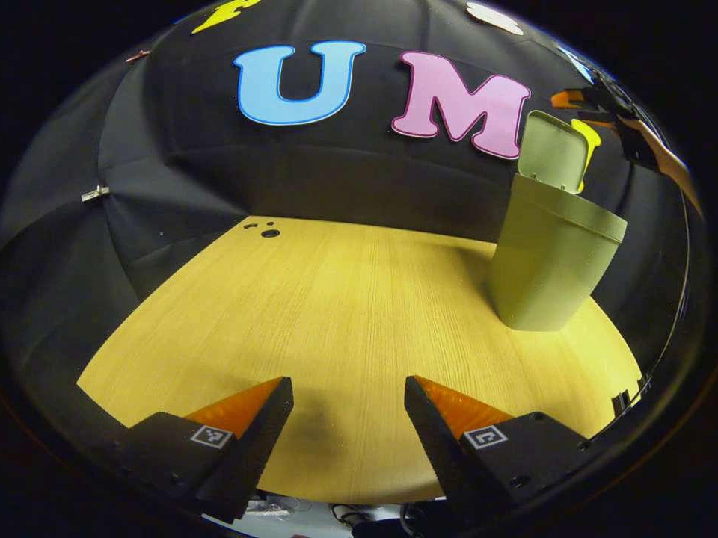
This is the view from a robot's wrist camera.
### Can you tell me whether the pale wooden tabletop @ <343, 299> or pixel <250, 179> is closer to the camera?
The pale wooden tabletop @ <343, 299>

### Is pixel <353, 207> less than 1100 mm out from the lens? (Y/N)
Y

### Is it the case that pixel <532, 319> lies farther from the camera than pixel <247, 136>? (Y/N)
N

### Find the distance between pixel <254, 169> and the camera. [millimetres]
569 mm

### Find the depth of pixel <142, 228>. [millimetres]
516 mm

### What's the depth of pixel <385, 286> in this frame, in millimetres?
466 mm

